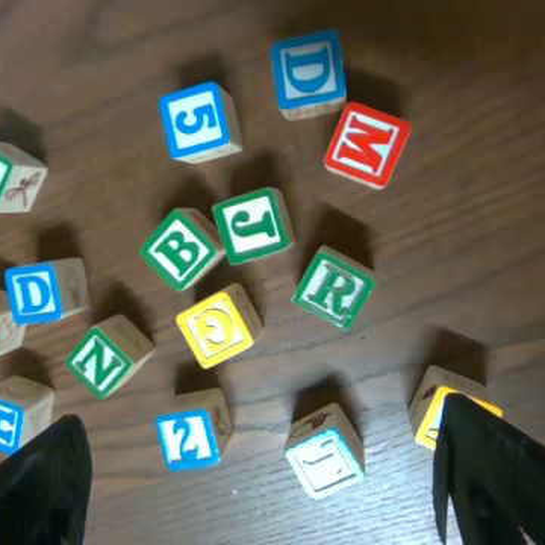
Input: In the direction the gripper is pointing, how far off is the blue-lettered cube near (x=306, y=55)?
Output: 165 millimeters
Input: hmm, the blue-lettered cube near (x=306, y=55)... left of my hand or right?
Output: right
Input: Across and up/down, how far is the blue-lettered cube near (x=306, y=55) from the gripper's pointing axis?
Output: right by 24 millimeters, up by 68 millimeters
